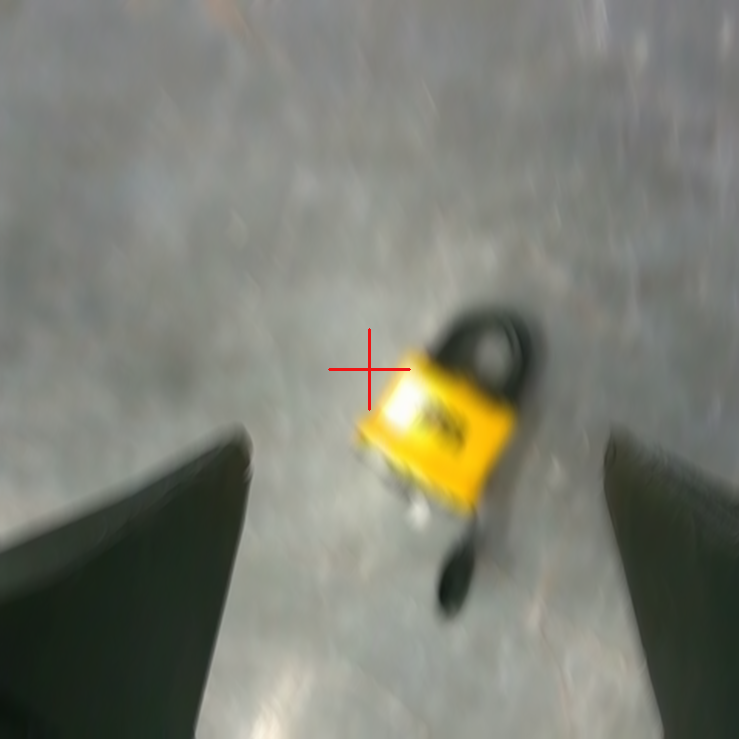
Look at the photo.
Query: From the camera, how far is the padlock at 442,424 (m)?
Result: ~0.221 metres
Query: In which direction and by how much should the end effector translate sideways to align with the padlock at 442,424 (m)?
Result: 0.005 metres right
